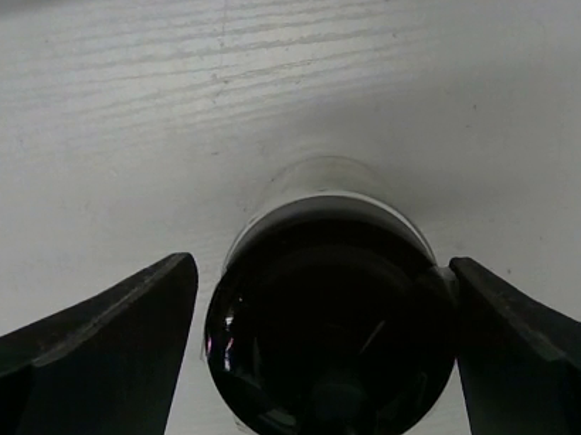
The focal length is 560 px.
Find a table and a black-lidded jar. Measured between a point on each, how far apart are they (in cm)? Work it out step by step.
Table: pixel (532, 26), depth ≈ 22.5 cm
Black-lidded jar: pixel (330, 345), depth ≈ 12.1 cm
Difference across the image ≈ 13.1 cm
Depth difference = 22.5 − 12.1 = 10.4 cm
Distance = √(difference across the image² + depth difference²) = √(13.1² + 10.4²) = 16.7 cm
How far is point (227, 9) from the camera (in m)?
0.22
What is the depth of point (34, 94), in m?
0.22
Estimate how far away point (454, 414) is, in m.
0.26
